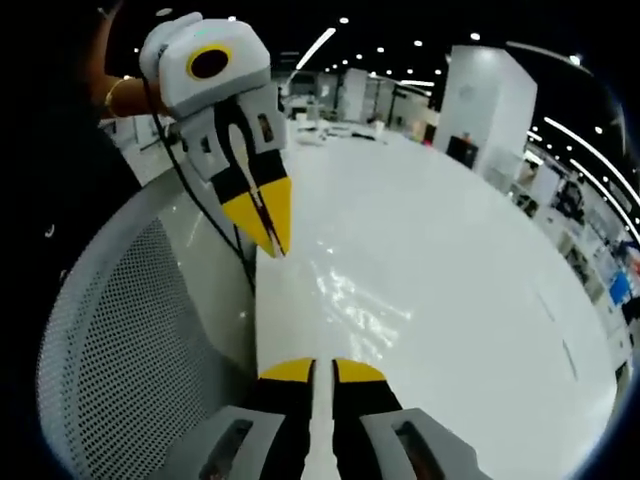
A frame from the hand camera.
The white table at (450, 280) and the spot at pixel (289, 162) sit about 52.9 cm from each other.
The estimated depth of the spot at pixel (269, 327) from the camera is 21.6 cm.
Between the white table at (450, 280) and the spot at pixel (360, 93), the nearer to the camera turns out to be the white table at (450, 280).
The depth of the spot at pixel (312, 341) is 21.0 cm.
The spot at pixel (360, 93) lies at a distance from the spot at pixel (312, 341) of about 538.9 cm.
